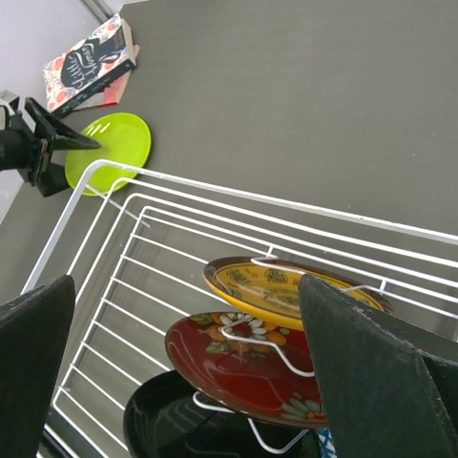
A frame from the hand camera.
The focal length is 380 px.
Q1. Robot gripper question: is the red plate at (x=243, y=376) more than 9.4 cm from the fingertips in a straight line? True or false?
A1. True

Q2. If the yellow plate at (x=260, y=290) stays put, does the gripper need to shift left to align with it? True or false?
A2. False

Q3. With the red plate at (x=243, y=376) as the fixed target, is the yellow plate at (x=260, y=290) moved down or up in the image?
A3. Down

